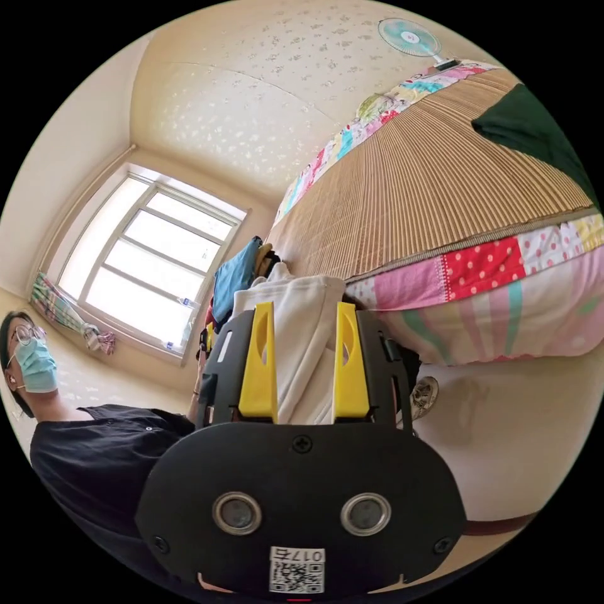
Along the viewing direction, how far away is the point at column 285, row 218 in m? No need to be exact. Answer: Depth: 1.17 m.
In this image, is the point at column 306, row 163 over 0.6 m away from the camera? Answer yes or no. Answer: yes
Along the viewing direction, how far away is the point at column 302, row 223 in m? No need to be exact. Answer: It's about 0.76 m away.
Tell me the distance between the camera and the point at column 392, row 290. Use m. No need to be exact. Answer: The depth is 0.25 m.
How long would a straight line from the point at column 421, row 180 to the point at column 261, row 207 be in m? No need to be exact. Answer: Roughly 2.18 m.
